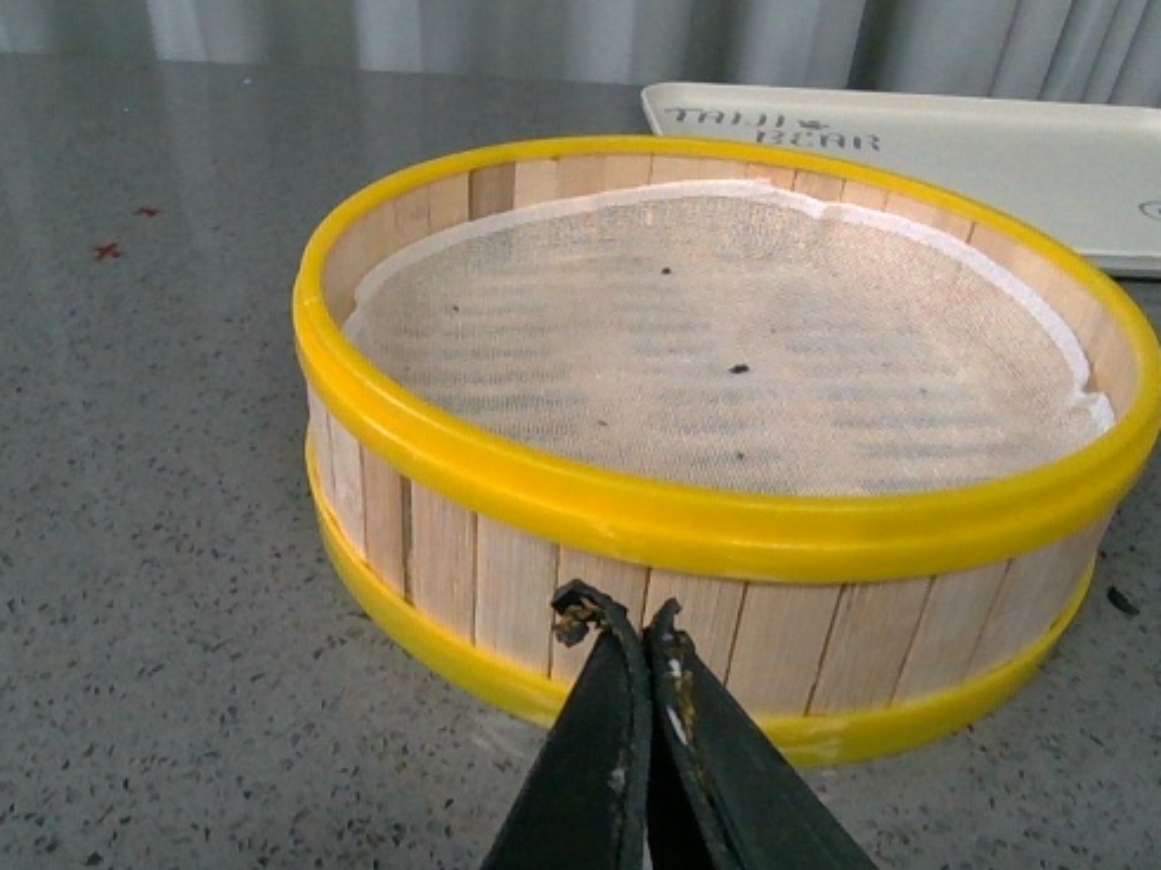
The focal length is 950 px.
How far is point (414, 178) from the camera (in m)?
0.30
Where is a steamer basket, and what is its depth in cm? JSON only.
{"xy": [866, 622], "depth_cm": 17.7}
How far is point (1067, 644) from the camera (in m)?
0.23
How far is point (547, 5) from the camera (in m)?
0.68
